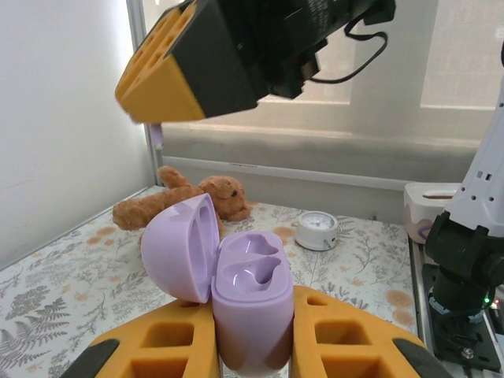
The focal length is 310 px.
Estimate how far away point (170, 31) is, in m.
0.164
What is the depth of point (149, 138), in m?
0.942
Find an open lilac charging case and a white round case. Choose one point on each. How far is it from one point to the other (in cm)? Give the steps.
Open lilac charging case: at (253, 295), depth ≈ 6.9 cm
White round case: at (316, 230), depth ≈ 59.9 cm
Offset across the image ≈ 14.2 cm
Depth offset = 59.9 − 6.9 = 53.0 cm
Straight-line distance = √(offset across the image² + depth offset²) = √(14.2² + 53.0²) = 54.9 cm
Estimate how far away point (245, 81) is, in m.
0.169
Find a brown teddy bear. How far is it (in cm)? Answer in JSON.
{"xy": [226, 196], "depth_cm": 70.5}
